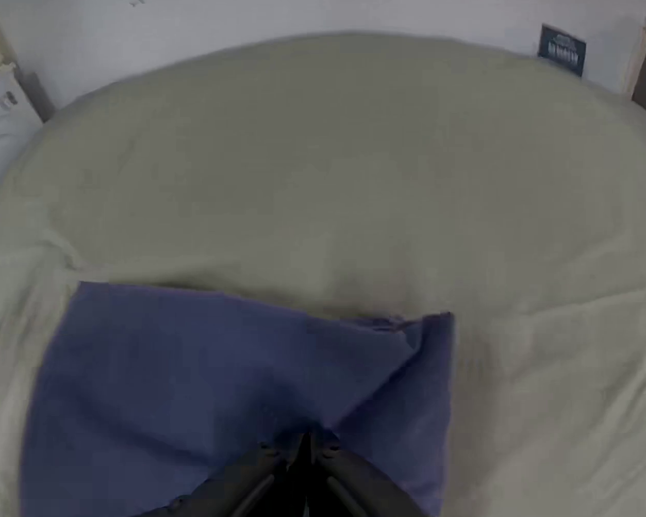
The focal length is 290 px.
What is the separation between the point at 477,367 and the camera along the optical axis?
13.1 cm

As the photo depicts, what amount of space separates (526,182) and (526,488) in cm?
22.8

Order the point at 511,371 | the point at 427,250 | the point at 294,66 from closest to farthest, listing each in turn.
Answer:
the point at 511,371
the point at 427,250
the point at 294,66

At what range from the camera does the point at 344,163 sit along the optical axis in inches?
9.31

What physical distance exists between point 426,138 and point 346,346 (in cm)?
21.9

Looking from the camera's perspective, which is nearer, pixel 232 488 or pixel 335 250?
pixel 232 488

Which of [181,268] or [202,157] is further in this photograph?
[202,157]

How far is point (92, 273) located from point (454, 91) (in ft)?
1.487

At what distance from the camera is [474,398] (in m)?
0.123

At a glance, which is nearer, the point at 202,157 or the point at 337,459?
the point at 337,459

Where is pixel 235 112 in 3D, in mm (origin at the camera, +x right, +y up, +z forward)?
(-105, 186, 331)

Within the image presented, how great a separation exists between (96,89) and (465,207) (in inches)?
51.59

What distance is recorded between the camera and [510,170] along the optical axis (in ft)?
0.734

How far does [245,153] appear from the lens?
26.2 centimetres

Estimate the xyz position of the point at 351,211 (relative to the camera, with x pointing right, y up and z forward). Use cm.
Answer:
(2.0, 3.3, 20.1)

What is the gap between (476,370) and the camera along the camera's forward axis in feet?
0.428

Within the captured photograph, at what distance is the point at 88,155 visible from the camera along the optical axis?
34.8 centimetres

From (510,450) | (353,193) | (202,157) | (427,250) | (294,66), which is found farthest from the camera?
(294,66)

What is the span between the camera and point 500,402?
120 millimetres

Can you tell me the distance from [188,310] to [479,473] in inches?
6.90

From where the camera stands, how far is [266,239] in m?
0.191

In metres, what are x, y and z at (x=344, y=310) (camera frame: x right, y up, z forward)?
(0.012, -0.028, 0.155)

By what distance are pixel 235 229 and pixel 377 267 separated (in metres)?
0.101
